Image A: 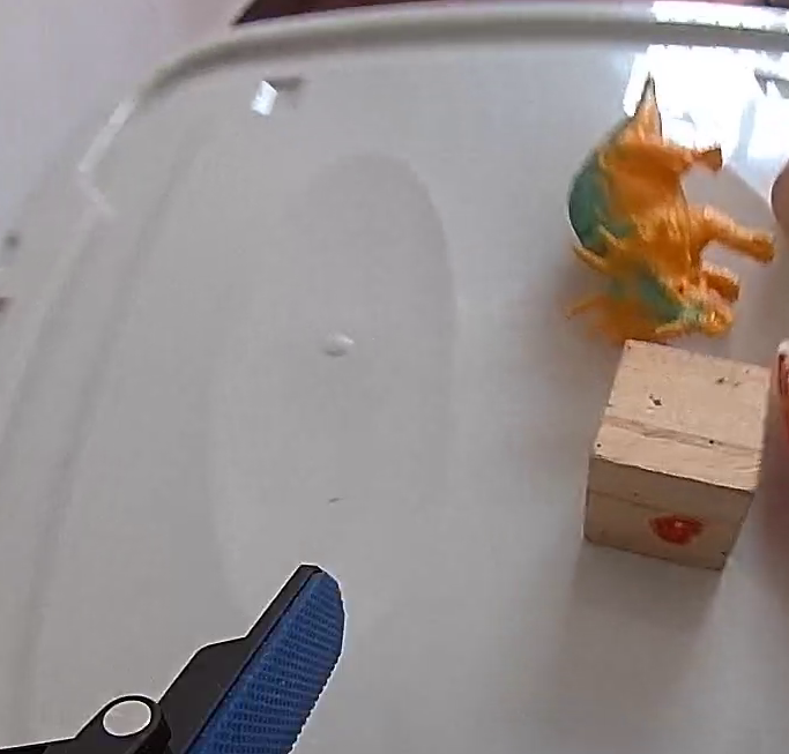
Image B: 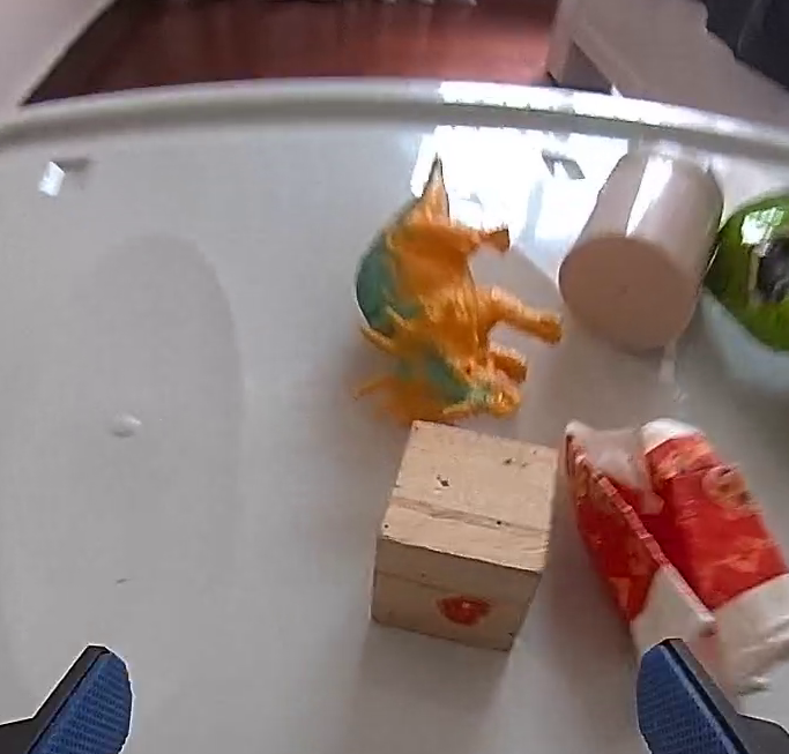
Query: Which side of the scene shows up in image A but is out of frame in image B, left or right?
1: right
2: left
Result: 2: left
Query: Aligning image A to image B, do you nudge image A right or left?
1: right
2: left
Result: 2: left
